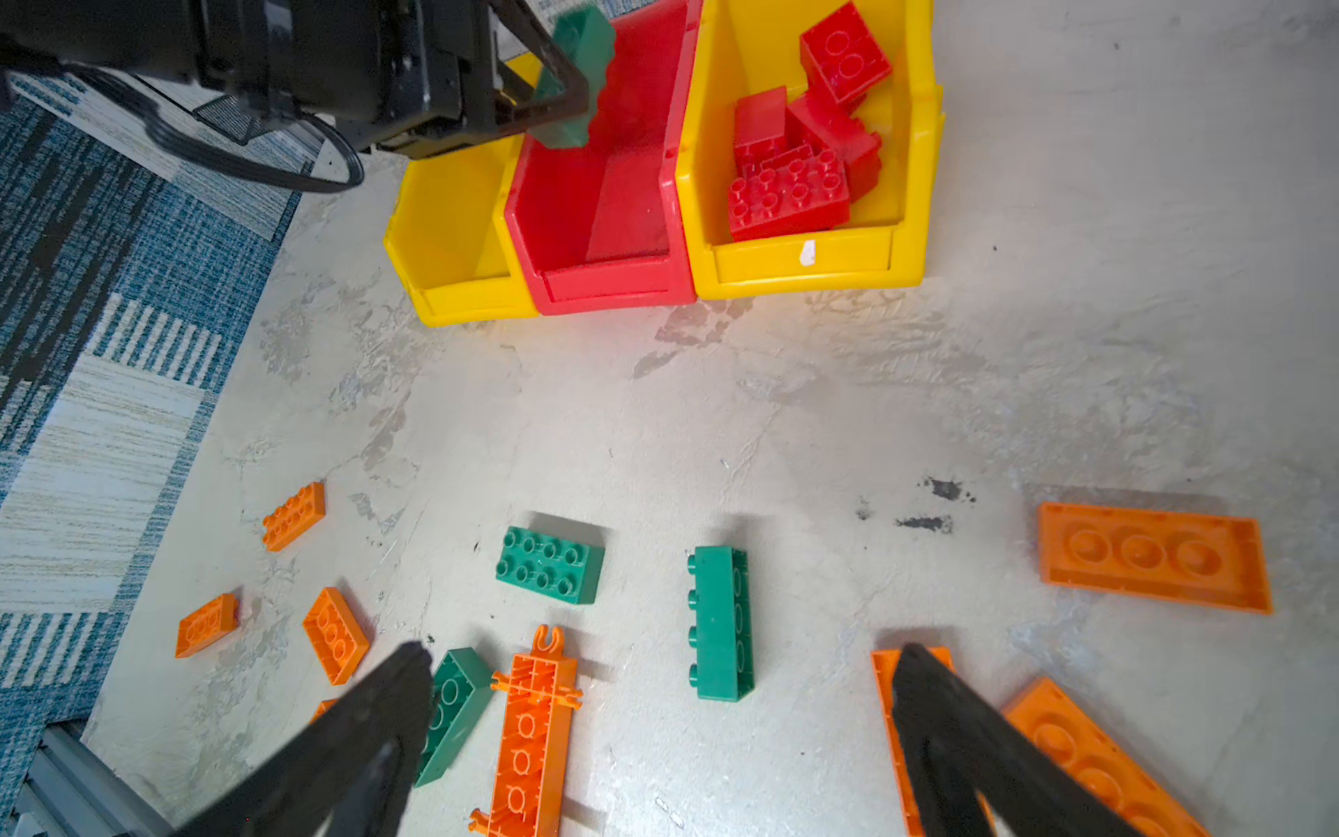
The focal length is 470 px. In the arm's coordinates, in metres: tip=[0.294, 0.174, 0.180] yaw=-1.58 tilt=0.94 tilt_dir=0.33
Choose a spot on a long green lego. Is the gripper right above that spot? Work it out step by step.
Long green lego: at (718, 565)
Spot straight below the gripper: (796, 647)
Error right in the image ≈ -0.027 m
Error up in the image ≈ 0.035 m
Image right, in the arm's axes = (cos(yaw), sin(yaw)) = (cos(-1.58), sin(-1.58)) = (-0.009, -1.000)
Image up, in the arm's axes = (-sin(yaw), cos(yaw)) = (1.000, -0.009)
Move = error right · image right + error up · image up = -0.027 · (-0.009, -1.000) + 0.035 · (1.000, -0.009) = (0.035, 0.027) m
New position = tip + move = (0.294, 0.174) + (0.035, 0.027) = (0.329, 0.201) m
Distance to move = √(0.035² + 0.027²) = 0.044 m
Lined up (within 0.02 m)? 0.044 ≥ 0.02, so no
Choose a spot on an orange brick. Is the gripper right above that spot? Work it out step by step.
Orange brick: at (1192, 559)
Spot straight below the gripper: (796, 647)
Error right in the image ≈ 0.154 m
Error up in the image ≈ 0.029 m
Image right, in the arm's axes = (cos(yaw), sin(yaw)) = (cos(-1.58), sin(-1.58)) = (-0.009, -1.000)
Image up, in the arm's axes = (-sin(yaw), cos(yaw)) = (1.000, -0.009)
Move = error right · image right + error up · image up = 0.154 · (-0.009, -1.000) + 0.029 · (1.000, -0.009) = (0.028, -0.154) m
New position = tip + move = (0.294, 0.174) + (0.028, -0.154) = (0.322, 0.020) m
Distance to move = √(0.028² + (-0.154)²) = 0.157 m
Lined up (within 0.02 m)? 0.157 ≥ 0.02, so no
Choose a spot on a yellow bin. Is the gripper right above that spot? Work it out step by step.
Yellow bin: at (867, 254)
Spot straight below the gripper: (796, 647)
Error right in the image ≈ 0.063 m
Error up in the image ≈ 0.170 m
Image right, in the arm's axes = (cos(yaw), sin(yaw)) = (cos(-1.58), sin(-1.58)) = (-0.009, -1.000)
Image up, in the arm's axes = (-sin(yaw), cos(yaw)) = (1.000, -0.009)
Move = error right · image right + error up · image up = 0.063 · (-0.009, -1.000) + 0.170 · (1.000, -0.009) = (0.169, -0.065) m
New position = tip + move = (0.294, 0.174) + (0.169, -0.065) = (0.463, 0.109) m
Distance to move = √(0.169² + (-0.065)²) = 0.181 m
Lined up (within 0.02 m)? 0.181 ≥ 0.02, so no
